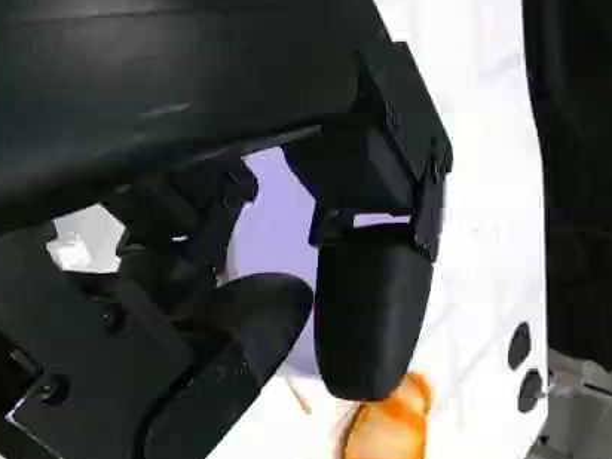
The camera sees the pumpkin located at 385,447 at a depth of 40.0 cm.
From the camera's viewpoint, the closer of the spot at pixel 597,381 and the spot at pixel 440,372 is the spot at pixel 440,372.
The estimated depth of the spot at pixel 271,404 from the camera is 35.3 cm.
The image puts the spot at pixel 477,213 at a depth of 51.6 cm.
